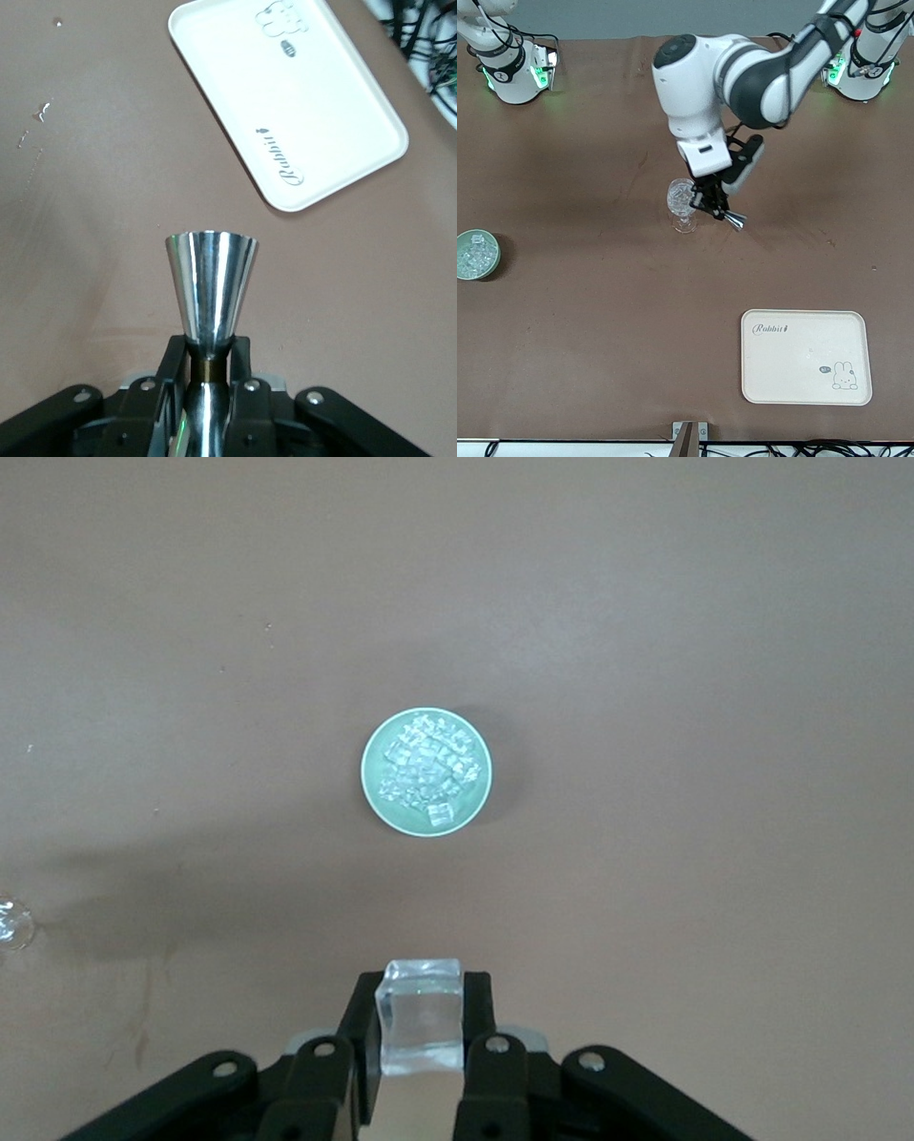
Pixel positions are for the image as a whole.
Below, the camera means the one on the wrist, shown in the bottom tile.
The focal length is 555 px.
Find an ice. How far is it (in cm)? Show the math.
Position in the image: (420, 1018)
Opposite edges: (417, 959), (424, 1071)
Size in the image = √((424 − 417)² + (1071 − 959)²) = 112 px
Real size ≈ 2.9 cm
Distance = focal length × real size / size in the image = 555 × 2.9 / 112 = 14.4 cm
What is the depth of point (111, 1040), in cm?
68.9
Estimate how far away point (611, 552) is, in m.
0.570
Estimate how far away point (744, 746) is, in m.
0.601
